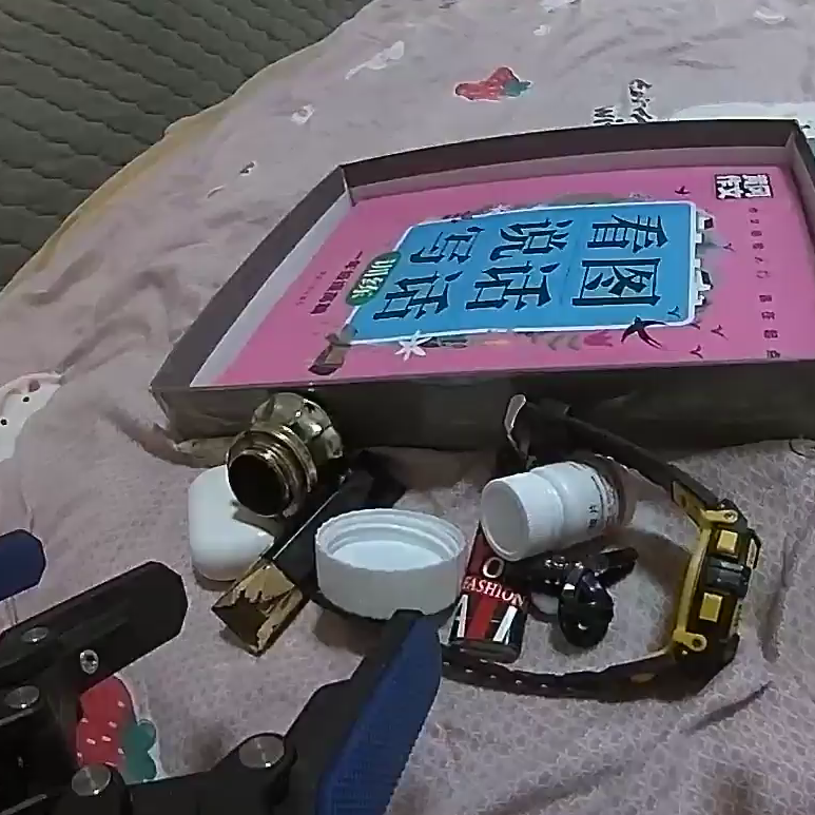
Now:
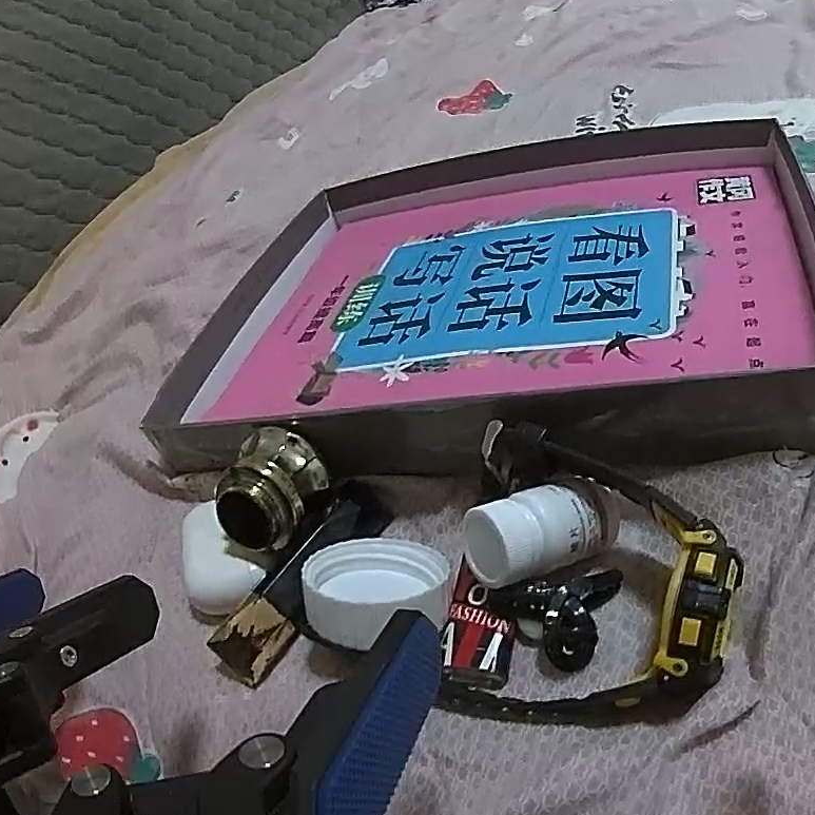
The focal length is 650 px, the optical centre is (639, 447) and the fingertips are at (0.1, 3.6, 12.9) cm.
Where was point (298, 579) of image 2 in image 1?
[311, 545]
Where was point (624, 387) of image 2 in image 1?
[643, 370]
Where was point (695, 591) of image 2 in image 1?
[717, 567]
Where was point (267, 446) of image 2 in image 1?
[282, 412]
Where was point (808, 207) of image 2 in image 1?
out of view
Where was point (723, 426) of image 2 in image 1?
[741, 413]
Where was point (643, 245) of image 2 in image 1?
[662, 235]
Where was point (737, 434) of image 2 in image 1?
[754, 422]
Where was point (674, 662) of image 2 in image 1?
[693, 637]
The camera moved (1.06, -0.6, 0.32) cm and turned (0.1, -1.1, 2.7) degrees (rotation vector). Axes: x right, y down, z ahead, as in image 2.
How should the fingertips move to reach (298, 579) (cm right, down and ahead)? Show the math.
Match in image 1: (311, 545)
Lens distortion: too large to triangulate
Estimated depth ~ 20.2 cm
Right of the camera ~ -11.9 cm
Down from the camera ~ 4.6 cm
Offset = (right, down, depth) - fingertips = (-11.9, 4.6, 20.2) - (0.1, 3.6, 12.9) = (-12.0, 1.0, 7.3) cm
If I closed now, would that point be between the fingertips? no
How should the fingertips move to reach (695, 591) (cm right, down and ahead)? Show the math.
Match in image 1: (717, 567)
Lens distortion: small
Without the rotation = (717, 567) rotated by (-0.1, 1.1, -2.7) degrees = (735, 564)
Disparity in x = 735 - 695 = 40 px
Pixels from centre = 735 - 639 = 96 px
Depth = (focal length * move right - pixels from centre * move ahead) / disparity = (650 * 1.06 - 96 * 0.32) / 40 = (689 - 30.72) / 40 = 658.28 / 40 = 16.5 cm
Right of the camera = (x - centre x) * depth / focal length = (695 - 639) * 16.5 / 650 = 1.4 cm
Down from the camera = (y - centre y) * depth / focal length = (591 - 447) * 16.5 / 650 = 3.7 cm
Offset = (right, down, depth) - fingertips = (1.4, 3.7, 16.5) - (0.1, 3.6, 12.9) = (1.3, 0.1, 3.6) cm
If I closed now, would that point be between the fingertips? no
